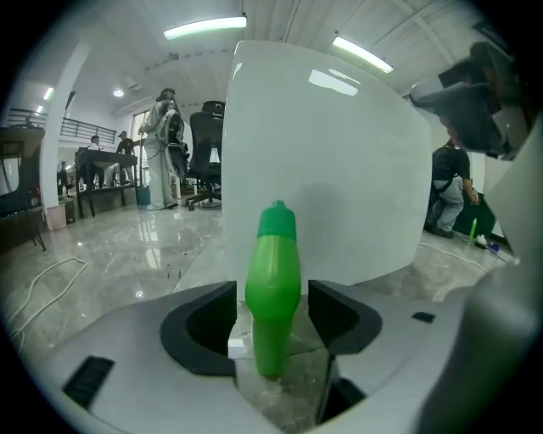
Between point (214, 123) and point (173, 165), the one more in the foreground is point (214, 123).
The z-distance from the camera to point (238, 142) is 195 millimeters.
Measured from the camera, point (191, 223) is 823 millimeters away.
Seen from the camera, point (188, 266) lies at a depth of 356 millimeters.
